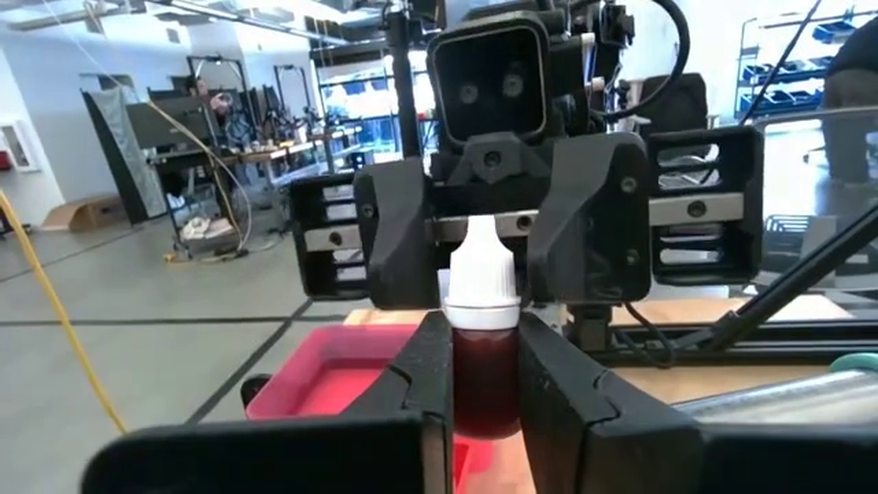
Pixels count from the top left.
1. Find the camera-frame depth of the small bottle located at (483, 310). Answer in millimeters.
94 mm
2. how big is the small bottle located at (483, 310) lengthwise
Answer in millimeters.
49 mm
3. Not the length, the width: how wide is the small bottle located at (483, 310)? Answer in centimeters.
1.4 cm
